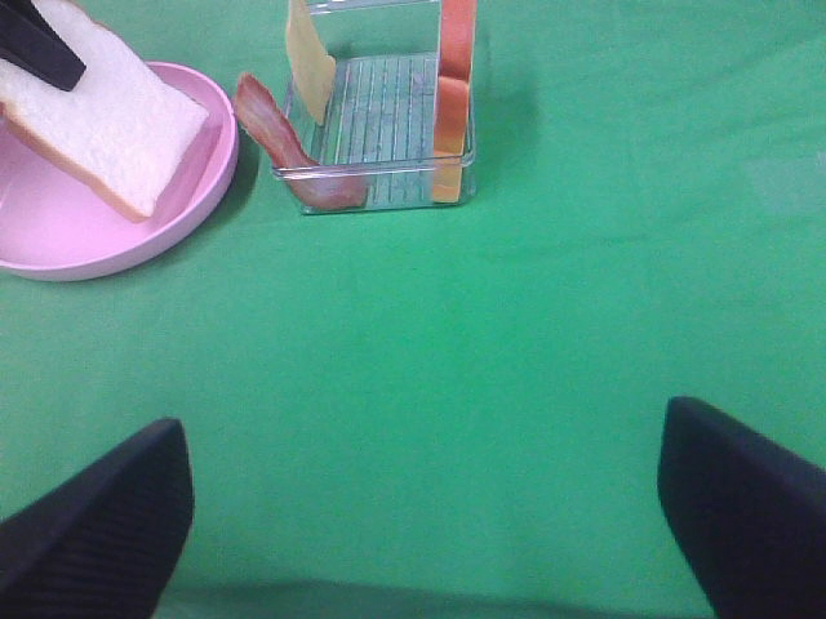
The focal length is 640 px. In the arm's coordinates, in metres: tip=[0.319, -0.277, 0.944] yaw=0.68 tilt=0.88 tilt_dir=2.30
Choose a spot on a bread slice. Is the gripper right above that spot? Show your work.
Bread slice: pixel (119, 132)
Where the gripper would land: (430, 574)
Gap right in the image ≈ -0.194 m
Gap up in the image ≈ 0.262 m
Image right, in the arm's axes = (cos(yaw), sin(yaw)) = (cos(0.68), sin(0.68)) = (0.778, 0.629)
Image up, in the arm's axes = (-sin(yaw), cos(yaw)) = (-0.629, 0.778)
Move = gap right * image right + gap up * image up = -0.194 * (0.778, 0.629) + 0.262 * (-0.629, 0.778) = (-0.316, 0.082) m
New position = tip + move = (0.319, -0.277) + (-0.316, 0.082) = (0.003, -0.195) m
Length of the move = sqrt((-0.316)^2 + 0.082^2) = 0.326 m
Lined up (within 0.02 m)? 0.326 >= 0.02, so no
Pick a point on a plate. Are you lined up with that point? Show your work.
Plate: pixel (61, 235)
Where the gripper would land: (430, 574)
Gap right in the image ≈ -0.252 m
Gap up in the image ≈ 0.223 m
Image right, in the arm's axes = (cos(yaw), sin(yaw)) = (cos(0.68), sin(0.68)) = (0.778, 0.629)
Image up, in the arm's axes = (-sin(yaw), cos(yaw)) = (-0.629, 0.778)
Move = gap right * image right + gap up * image up = -0.252 * (0.778, 0.629) + 0.223 * (-0.629, 0.778) = (-0.336, 0.015) m
New position = tip + move = (0.319, -0.277) + (-0.336, 0.015) = (-0.017, -0.262) m
Length of the move = sqrt((-0.336)^2 + 0.015^2) = 0.336 m
Lined up (within 0.02 m)? 0.336 >= 0.02, so no
